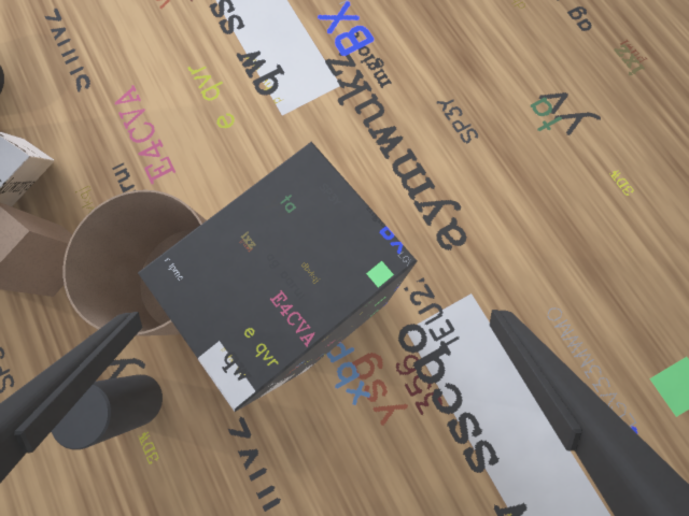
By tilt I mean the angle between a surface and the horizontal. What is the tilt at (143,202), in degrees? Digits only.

90

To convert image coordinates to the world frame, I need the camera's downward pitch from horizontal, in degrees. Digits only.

78

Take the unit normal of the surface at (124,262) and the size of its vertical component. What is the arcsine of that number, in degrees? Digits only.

2

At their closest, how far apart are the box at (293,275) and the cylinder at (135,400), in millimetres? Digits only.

88

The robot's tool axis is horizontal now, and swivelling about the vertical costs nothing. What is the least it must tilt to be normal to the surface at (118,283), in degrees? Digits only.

2

